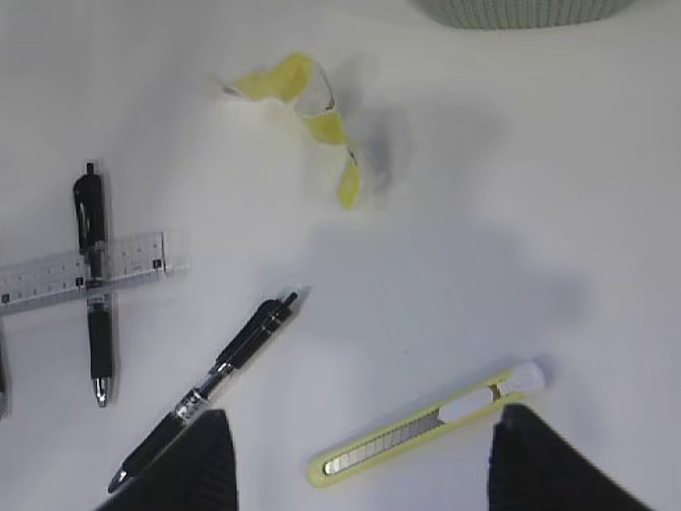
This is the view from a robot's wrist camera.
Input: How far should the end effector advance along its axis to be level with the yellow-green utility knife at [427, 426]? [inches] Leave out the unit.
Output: 6.2
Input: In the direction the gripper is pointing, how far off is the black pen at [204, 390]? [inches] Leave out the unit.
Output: 7.8
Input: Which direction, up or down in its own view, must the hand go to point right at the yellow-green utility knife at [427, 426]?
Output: down
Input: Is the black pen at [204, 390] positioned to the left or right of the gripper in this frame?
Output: left
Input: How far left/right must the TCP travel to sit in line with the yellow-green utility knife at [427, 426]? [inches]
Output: right by 1.5
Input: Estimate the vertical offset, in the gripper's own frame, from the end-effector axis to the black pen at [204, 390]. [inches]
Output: down by 4.8
